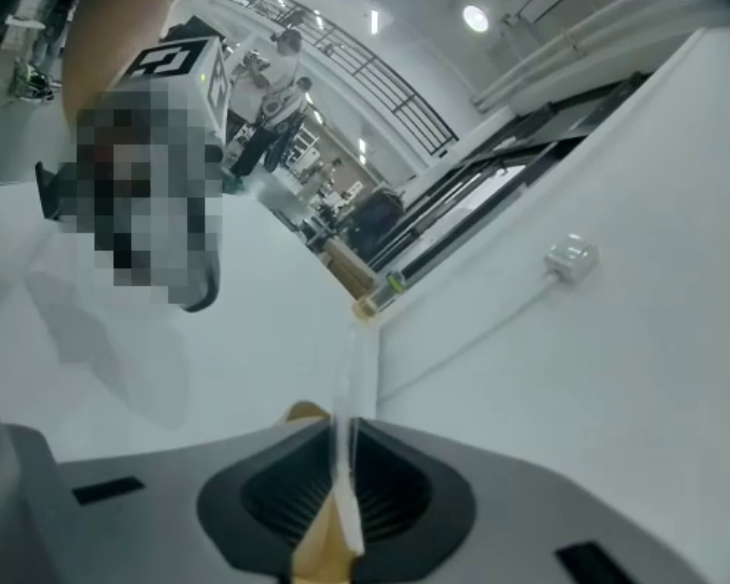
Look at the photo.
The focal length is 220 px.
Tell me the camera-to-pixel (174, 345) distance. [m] About 0.19 m
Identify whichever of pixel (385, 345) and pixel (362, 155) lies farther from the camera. Pixel (362, 155)
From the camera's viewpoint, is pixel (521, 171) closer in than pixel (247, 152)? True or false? True
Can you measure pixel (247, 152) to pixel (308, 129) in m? About 3.43 m
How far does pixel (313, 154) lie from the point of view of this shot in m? About 5.11 m
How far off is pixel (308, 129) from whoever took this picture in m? About 4.88 m
